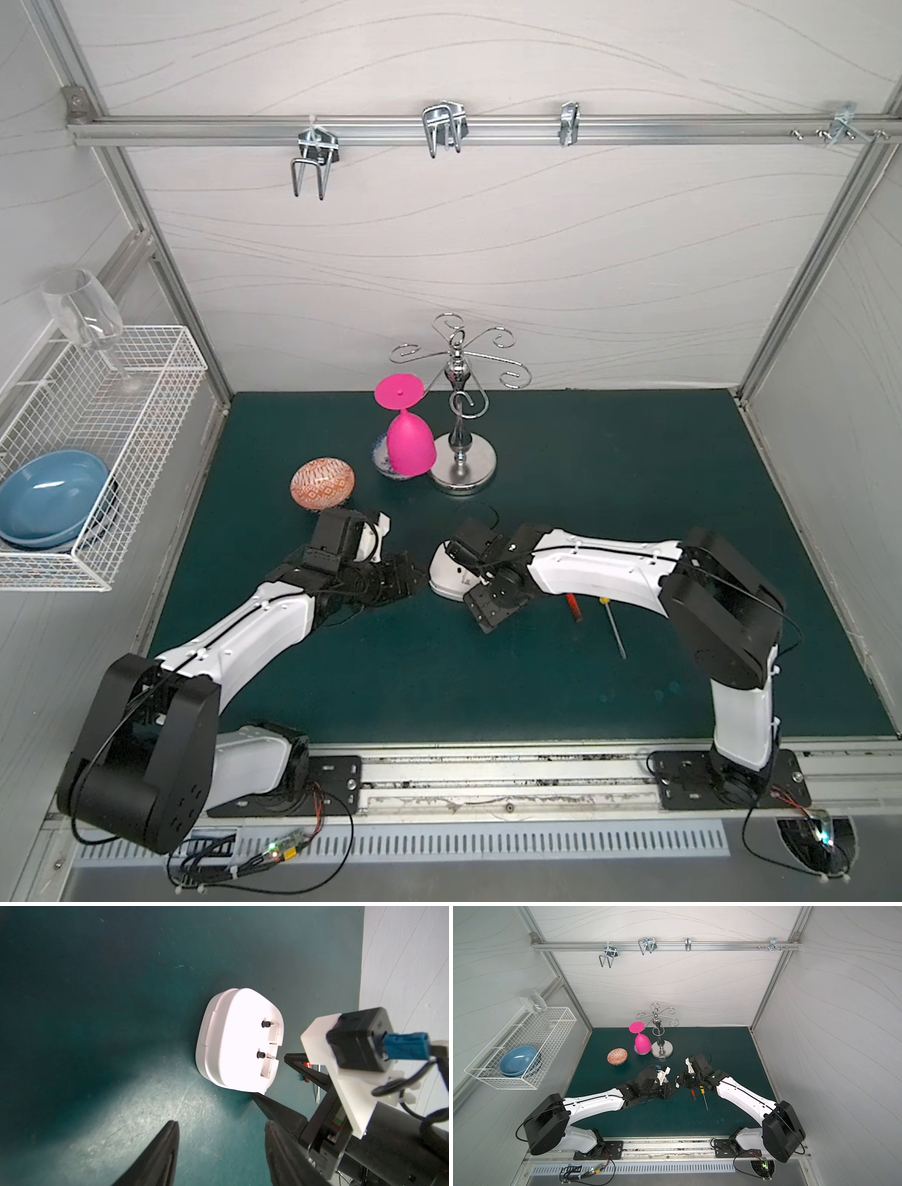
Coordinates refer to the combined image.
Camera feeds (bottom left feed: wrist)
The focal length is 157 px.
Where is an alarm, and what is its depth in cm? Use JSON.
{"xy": [233, 1042], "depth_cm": 13.1}
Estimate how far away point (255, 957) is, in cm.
18.2
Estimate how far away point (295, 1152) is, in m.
0.07
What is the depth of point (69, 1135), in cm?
9.5
